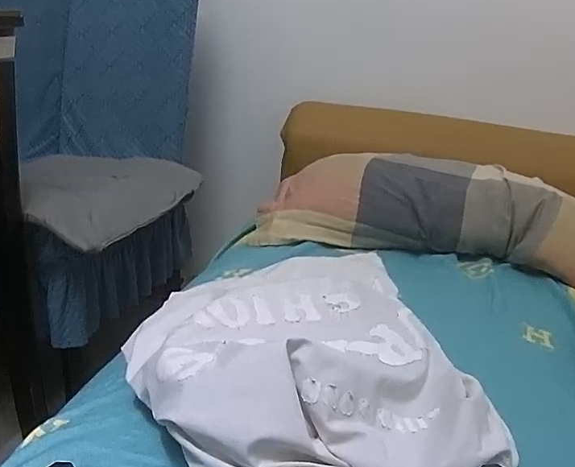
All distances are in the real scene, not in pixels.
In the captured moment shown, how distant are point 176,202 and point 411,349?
0.746 m

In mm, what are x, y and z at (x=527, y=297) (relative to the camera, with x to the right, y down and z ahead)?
(332, 81, 785)

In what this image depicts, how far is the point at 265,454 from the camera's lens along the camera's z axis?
369mm

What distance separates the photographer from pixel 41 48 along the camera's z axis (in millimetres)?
1403

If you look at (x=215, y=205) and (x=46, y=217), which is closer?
(x=46, y=217)

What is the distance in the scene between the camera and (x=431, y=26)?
1.240 meters

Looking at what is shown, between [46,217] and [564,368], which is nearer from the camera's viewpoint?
[564,368]

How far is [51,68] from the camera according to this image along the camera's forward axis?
1.390 m

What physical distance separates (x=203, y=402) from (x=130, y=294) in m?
0.832

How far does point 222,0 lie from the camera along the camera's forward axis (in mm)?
1374

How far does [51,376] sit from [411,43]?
101.9cm

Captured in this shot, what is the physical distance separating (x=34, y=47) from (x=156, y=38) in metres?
0.421

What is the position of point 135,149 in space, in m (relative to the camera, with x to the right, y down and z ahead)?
(-0.330, -0.190, 1.286)

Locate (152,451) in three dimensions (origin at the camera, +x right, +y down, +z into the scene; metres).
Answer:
(-0.106, 0.168, 0.438)

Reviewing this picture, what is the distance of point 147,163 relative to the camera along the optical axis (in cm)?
123.0

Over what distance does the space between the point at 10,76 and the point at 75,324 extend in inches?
17.98

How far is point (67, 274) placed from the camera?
1.003 meters

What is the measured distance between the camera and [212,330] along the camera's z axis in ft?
1.603

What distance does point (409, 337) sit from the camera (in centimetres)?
50.9

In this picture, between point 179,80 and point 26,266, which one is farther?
point 179,80

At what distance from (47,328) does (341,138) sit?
0.680m

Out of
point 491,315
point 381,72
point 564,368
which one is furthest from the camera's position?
point 381,72

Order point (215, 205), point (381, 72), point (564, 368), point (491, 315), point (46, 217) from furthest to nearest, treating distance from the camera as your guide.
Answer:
point (215, 205) > point (381, 72) > point (46, 217) > point (491, 315) > point (564, 368)
